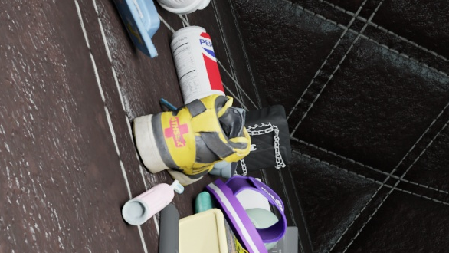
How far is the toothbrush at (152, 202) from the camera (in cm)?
78.8
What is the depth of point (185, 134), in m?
0.864
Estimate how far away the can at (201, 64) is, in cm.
120.1
